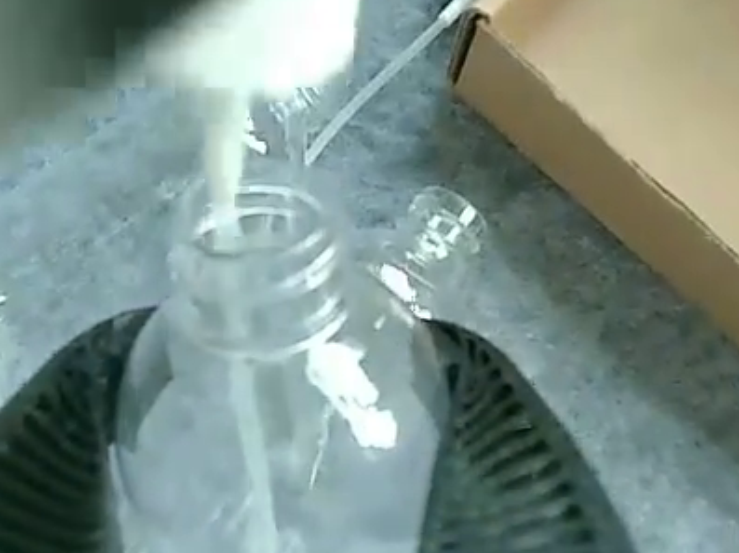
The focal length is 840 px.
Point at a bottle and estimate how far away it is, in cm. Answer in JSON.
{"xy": [233, 485], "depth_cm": 10.7}
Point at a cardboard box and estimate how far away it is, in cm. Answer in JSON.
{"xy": [680, 54], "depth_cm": 23.1}
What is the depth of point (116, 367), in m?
0.109
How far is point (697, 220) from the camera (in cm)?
17.7
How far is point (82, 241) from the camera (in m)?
0.219
